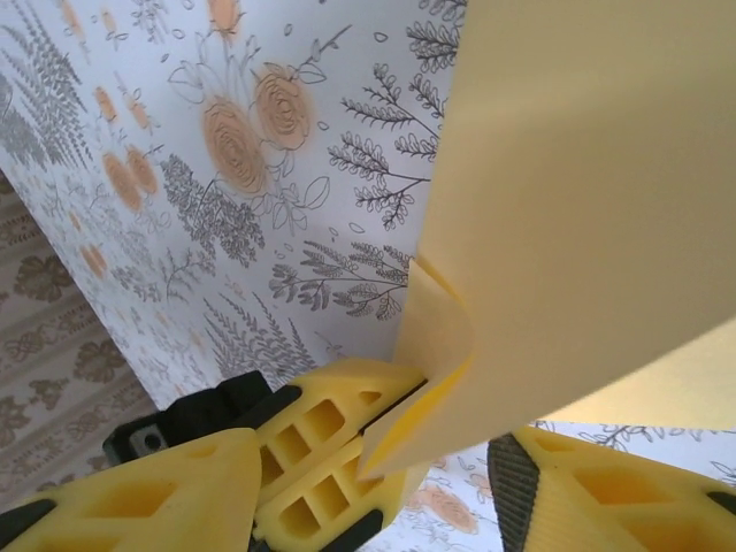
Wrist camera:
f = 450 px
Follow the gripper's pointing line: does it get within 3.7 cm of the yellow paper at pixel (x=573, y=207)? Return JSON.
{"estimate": false}
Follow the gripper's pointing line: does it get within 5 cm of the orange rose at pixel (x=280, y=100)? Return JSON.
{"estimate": false}
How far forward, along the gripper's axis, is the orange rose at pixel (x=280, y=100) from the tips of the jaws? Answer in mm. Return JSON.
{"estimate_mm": 97}
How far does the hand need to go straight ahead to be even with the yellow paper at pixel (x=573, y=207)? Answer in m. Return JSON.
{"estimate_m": 0.032}
